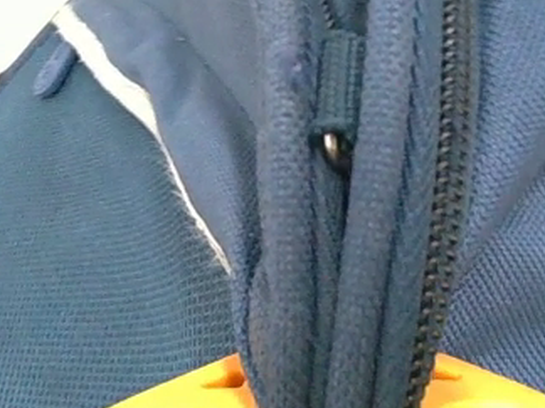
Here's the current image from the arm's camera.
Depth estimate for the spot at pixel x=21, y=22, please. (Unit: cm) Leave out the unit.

47.1

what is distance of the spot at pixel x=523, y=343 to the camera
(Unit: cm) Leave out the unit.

10.9

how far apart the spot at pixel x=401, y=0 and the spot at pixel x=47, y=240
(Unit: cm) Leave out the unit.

14.1

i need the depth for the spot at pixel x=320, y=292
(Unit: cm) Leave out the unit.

7.1

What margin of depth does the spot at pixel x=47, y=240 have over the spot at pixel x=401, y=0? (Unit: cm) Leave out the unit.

11.5

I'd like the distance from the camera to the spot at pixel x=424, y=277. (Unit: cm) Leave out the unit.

6.8

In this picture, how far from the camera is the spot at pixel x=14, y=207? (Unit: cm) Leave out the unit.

20.2

